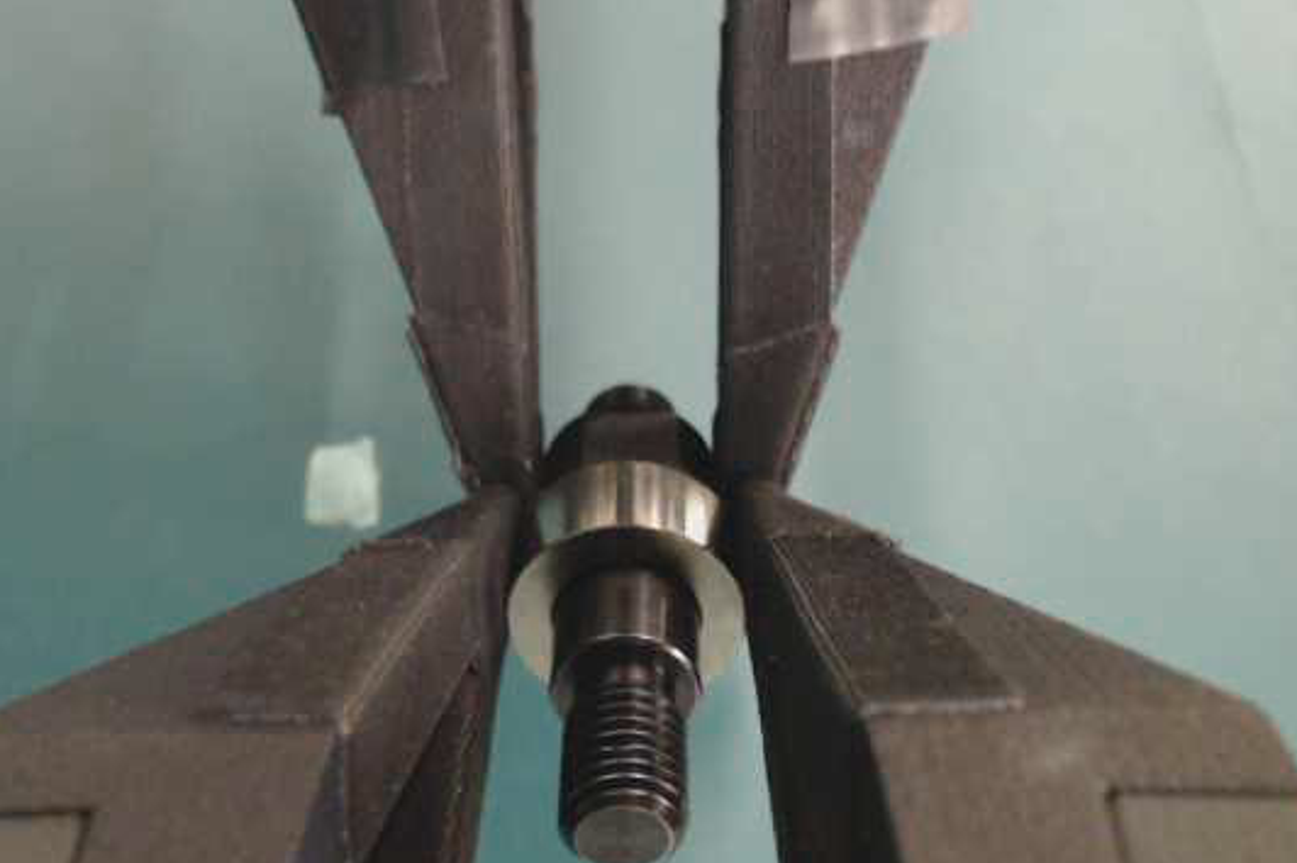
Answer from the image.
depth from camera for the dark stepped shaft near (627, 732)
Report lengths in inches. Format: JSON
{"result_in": 5.8}

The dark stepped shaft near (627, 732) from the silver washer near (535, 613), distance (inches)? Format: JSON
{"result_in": 0.9}

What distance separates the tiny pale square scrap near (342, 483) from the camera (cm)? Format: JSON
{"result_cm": 26.5}

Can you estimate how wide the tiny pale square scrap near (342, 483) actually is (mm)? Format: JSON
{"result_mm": 13}

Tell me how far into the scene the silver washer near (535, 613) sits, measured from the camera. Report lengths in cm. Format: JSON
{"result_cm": 16.4}

